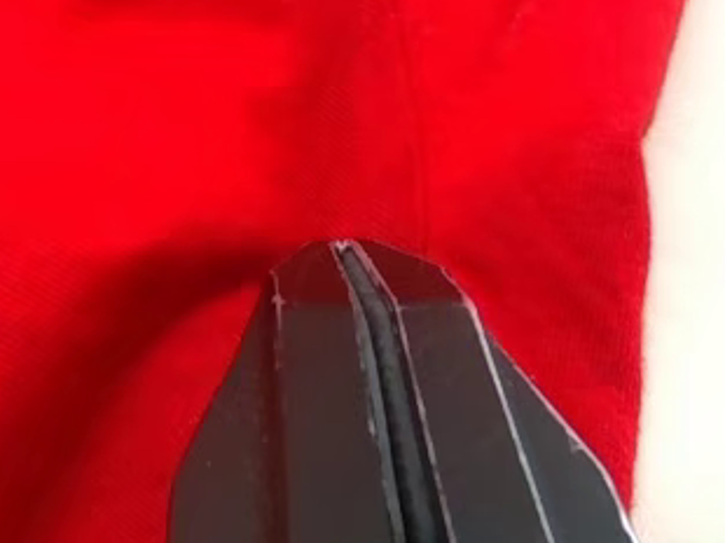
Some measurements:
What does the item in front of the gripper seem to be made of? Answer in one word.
Fabric

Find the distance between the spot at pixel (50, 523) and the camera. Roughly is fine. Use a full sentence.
The z-distance from the camera to the spot at pixel (50, 523) is 9 cm.

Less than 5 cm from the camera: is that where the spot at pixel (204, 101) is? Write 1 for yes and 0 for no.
0

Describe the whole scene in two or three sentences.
A dark gripper with worn, pale edges points at a red cloth that fills most of the view. The cloth has soft folds and a visible seam line, and shadows fall across it. A pale surface shows along the right side.

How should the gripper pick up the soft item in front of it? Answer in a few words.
Pinch a fold and lift gently.

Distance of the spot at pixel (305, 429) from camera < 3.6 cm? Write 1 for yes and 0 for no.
0

